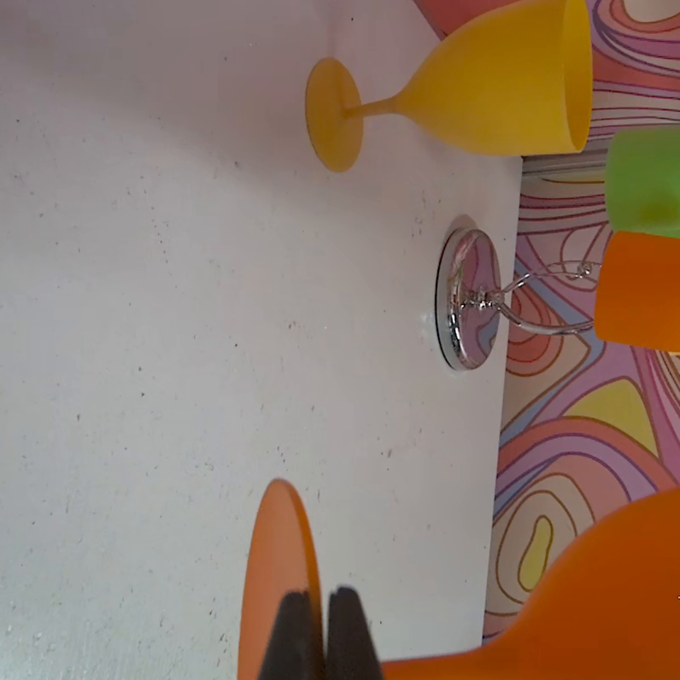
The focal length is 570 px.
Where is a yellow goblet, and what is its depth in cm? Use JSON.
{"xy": [496, 94], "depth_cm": 31.9}
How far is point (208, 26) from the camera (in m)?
0.321
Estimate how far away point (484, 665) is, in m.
0.119
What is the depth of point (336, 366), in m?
0.437
